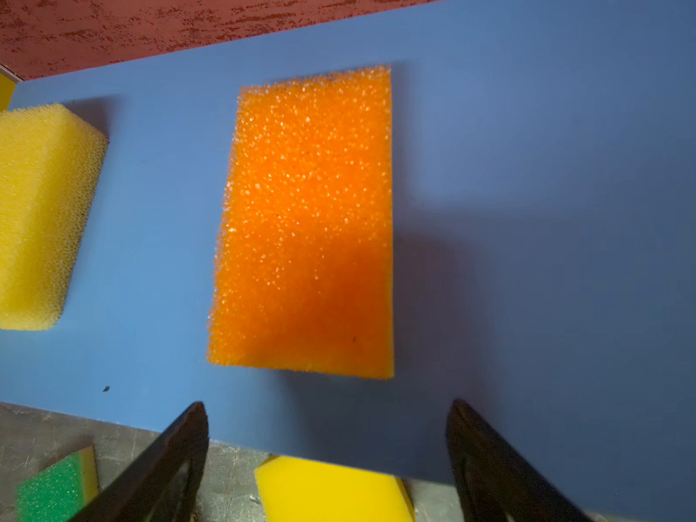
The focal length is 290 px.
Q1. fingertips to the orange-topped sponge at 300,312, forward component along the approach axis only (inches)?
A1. Roughly 1.0 inches ahead of the tips.

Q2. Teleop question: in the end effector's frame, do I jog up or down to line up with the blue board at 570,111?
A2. To aim directly at the blue board at 570,111, the end effector must shift, in its own frame, up.

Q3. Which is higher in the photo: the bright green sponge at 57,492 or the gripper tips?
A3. In the photo, the gripper tips appear higher than the bright green sponge at 57,492.

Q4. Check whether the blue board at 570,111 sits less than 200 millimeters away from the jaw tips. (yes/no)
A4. Yes

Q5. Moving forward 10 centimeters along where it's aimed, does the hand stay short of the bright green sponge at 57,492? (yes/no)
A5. No

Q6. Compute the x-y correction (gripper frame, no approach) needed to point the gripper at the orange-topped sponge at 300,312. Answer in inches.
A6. Move the gripper 0.4 inches to the left and 0.9 inches up.

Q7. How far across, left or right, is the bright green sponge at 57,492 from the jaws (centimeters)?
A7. Around 24.2 centimeters to the left.

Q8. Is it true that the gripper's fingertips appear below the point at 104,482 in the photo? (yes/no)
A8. No.

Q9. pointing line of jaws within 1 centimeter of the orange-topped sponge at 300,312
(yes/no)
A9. No

